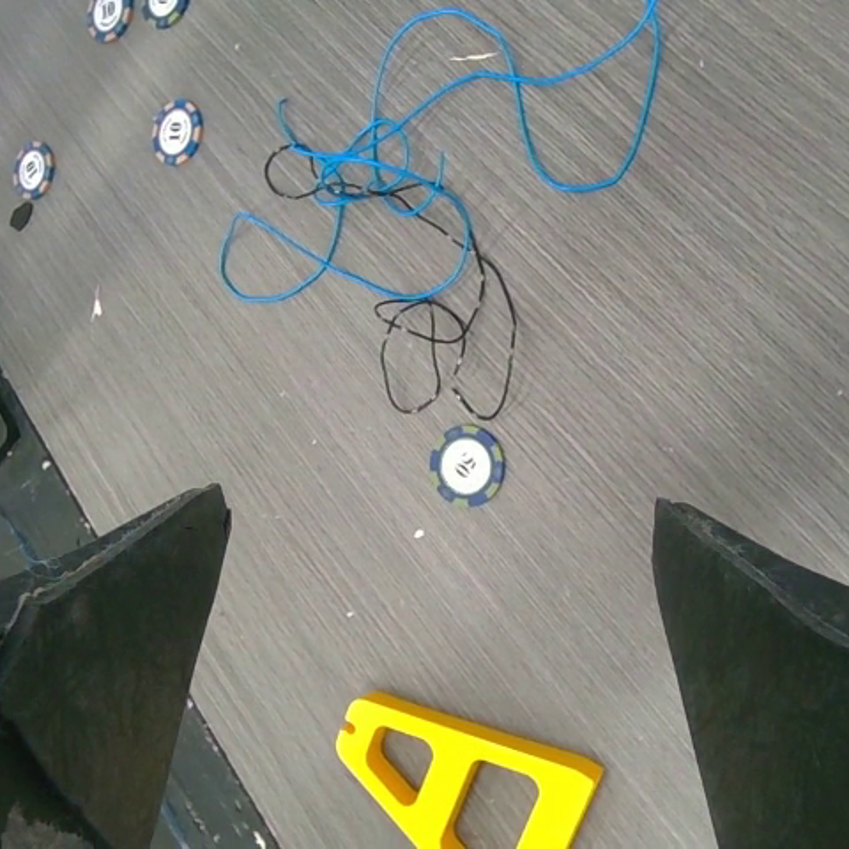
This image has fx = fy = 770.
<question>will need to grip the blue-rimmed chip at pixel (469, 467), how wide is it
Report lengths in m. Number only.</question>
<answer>0.038</answer>
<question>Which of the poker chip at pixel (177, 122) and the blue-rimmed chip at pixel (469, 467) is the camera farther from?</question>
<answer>poker chip</answer>
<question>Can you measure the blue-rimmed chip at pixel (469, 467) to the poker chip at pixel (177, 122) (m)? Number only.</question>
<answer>0.289</answer>
